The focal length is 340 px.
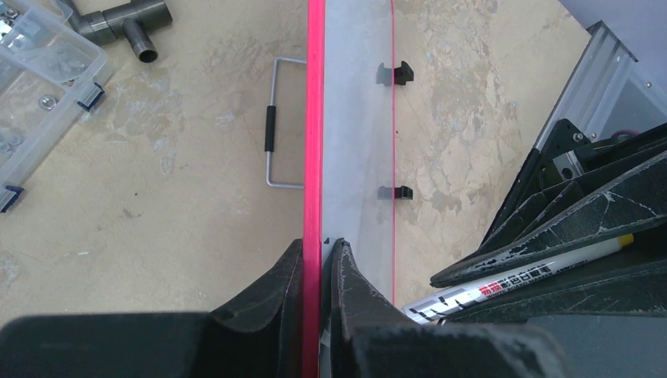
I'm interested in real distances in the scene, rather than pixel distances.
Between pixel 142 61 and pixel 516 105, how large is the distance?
1.599 ft

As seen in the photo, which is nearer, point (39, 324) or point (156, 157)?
point (39, 324)

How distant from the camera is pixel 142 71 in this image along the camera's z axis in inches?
13.91

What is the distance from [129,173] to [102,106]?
0.239 feet

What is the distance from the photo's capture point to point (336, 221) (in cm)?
13.7

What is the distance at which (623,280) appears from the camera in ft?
0.378

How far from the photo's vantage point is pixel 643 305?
112mm

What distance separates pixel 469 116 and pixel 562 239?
0.378 m

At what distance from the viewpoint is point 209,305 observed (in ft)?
1.157

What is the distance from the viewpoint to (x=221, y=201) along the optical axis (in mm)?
365

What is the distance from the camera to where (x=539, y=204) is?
169 millimetres

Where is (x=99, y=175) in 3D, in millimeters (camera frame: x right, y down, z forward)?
(-239, -17, 334)

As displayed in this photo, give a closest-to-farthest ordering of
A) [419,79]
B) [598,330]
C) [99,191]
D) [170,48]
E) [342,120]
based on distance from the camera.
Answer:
[342,120] → [99,191] → [170,48] → [419,79] → [598,330]

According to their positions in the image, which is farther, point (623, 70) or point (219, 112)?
point (623, 70)

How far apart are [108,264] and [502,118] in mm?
521

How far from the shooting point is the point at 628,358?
507mm

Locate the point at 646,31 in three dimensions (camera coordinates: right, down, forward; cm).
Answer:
(49.2, -25.6, 53.6)
